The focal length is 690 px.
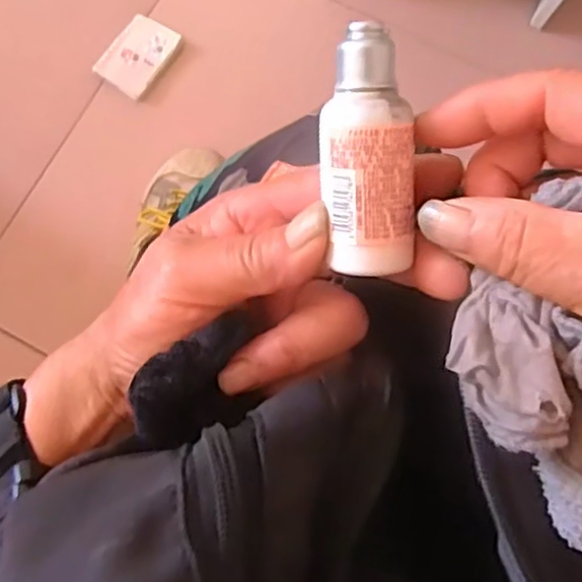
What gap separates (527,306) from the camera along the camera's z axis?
0.205 m

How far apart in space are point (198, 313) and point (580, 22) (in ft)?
3.002

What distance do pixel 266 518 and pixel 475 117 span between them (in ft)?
0.423

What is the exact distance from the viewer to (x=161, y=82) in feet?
2.884

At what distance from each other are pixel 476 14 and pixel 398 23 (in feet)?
0.345

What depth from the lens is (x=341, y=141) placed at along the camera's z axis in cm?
21.2

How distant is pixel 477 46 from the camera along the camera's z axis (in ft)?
3.153

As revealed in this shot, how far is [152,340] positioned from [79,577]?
0.292 ft

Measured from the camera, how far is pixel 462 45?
3.165 ft

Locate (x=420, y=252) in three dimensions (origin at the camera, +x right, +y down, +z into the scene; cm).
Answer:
(4.1, -1.4, 22.9)

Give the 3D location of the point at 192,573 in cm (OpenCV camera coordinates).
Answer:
(-2.3, 6.3, 16.9)

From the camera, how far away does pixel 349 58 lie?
0.689 ft

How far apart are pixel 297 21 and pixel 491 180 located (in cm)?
77.5

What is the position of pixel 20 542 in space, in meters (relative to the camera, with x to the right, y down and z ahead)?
(-0.069, 0.063, 0.183)

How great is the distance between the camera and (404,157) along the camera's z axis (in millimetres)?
213

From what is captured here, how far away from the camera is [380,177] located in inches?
8.35

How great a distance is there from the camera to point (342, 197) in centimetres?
21.8
